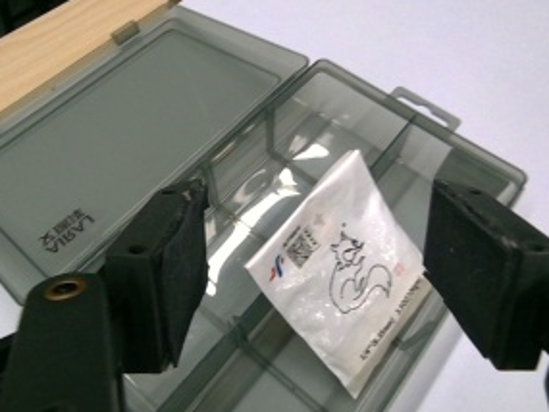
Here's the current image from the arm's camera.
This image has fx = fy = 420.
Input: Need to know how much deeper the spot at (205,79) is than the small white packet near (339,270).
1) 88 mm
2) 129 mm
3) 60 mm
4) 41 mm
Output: 1
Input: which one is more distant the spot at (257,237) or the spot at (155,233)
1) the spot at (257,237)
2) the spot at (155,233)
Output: 1
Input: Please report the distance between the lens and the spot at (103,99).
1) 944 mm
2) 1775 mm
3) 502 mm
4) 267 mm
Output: 4
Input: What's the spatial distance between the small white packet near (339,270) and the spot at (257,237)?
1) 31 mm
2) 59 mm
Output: 2
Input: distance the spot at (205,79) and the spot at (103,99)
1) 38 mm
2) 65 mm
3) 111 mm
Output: 2
